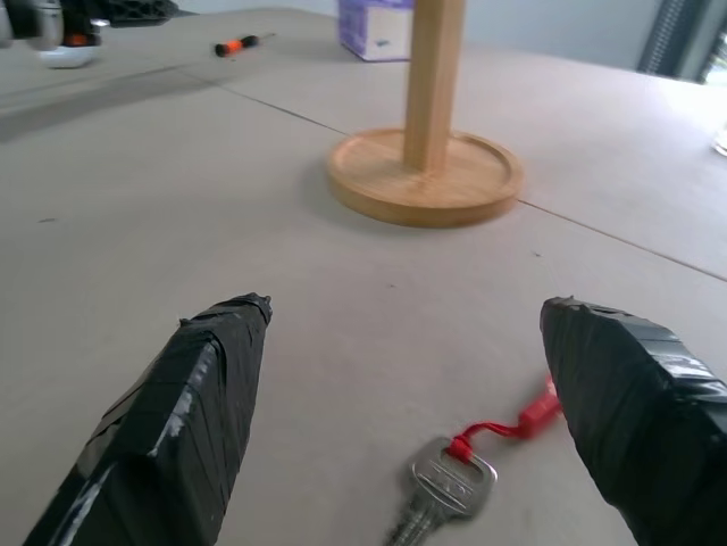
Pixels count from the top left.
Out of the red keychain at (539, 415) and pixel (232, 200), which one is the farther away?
Pixel (232, 200)
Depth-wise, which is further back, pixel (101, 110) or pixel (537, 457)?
Pixel (101, 110)
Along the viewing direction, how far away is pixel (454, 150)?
~30.7 cm
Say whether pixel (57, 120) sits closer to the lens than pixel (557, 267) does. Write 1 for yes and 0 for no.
0
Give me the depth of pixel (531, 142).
~34.9 cm
